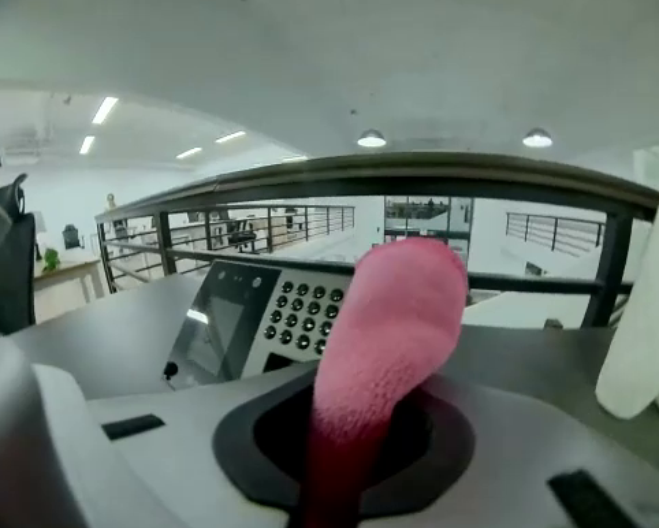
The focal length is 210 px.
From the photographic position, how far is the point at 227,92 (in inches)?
82.38

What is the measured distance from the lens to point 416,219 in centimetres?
715.3

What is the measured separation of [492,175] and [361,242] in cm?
765.9

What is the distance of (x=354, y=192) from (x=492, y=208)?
776.8 cm

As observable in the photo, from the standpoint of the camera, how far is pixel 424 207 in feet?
22.89

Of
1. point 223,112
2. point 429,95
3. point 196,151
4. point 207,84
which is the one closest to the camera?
point 207,84

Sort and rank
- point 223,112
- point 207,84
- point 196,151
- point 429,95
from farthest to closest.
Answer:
point 196,151, point 429,95, point 223,112, point 207,84

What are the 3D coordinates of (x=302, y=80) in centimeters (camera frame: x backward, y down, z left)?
(-288.3, -321.9, 53.6)

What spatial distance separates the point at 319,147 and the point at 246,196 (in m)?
4.52

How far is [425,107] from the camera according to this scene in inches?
135.44

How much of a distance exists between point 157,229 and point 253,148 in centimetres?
590.8

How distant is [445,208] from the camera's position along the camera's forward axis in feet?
21.98

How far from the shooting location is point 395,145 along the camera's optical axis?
5296 millimetres

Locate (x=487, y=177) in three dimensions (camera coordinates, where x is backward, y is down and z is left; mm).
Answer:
(-271, -145, -262)

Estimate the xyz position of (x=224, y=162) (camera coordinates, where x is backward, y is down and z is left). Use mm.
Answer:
(-5930, -3243, 3429)

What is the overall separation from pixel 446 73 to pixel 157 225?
438.5 centimetres

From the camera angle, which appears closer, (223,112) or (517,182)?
(517,182)

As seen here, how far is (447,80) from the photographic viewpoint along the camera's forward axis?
251.3cm

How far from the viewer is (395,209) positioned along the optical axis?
24.151 feet

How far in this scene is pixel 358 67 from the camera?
8.574ft

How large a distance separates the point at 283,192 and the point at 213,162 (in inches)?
296.32

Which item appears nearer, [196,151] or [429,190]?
[429,190]

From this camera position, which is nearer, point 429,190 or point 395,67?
point 429,190
